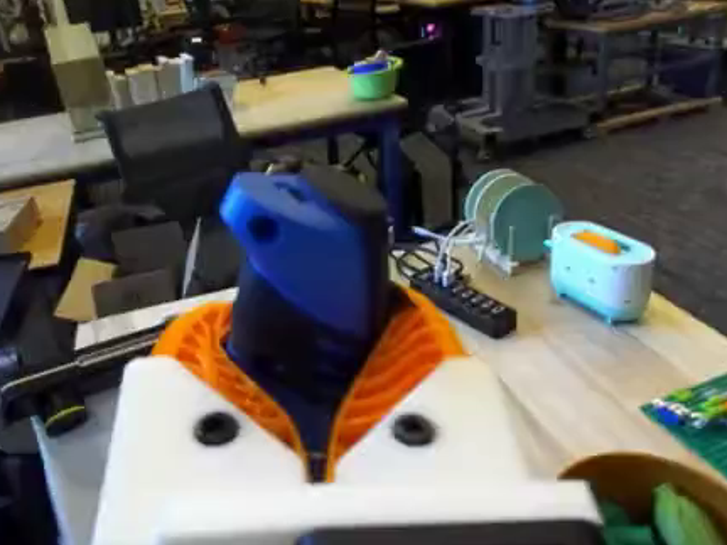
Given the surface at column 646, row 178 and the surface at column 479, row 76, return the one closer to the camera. The surface at column 646, row 178 is closer to the camera.
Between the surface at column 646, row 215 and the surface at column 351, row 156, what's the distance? roughly 1.39 metres
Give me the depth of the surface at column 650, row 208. Roughly 2.95 metres.
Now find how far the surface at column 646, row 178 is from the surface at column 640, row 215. Looks like 0.46 metres.
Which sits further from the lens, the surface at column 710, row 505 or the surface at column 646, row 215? I'd go with the surface at column 646, row 215.
